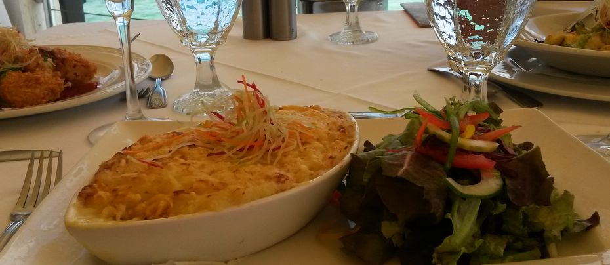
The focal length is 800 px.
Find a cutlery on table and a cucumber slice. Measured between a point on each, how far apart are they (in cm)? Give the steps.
Cutlery on table: at (504, 87), depth ~ 71.6 cm
Cucumber slice: at (464, 141), depth ~ 45.2 cm
Offset in the image plane ~ 10.0 cm
Depth offset = 71.6 - 45.2 = 26.4 cm
Distance = sqrt(offset in the image plane**2 + depth offset**2) = sqrt(10.0**2 + 26.4**2) = 28.2 cm
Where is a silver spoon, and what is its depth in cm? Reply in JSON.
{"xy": [159, 75], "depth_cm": 79.4}
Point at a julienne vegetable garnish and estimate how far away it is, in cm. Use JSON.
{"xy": [236, 131], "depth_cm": 48.4}
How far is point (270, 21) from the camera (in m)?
0.979
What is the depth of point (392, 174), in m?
0.435
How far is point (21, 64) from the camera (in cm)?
69.3
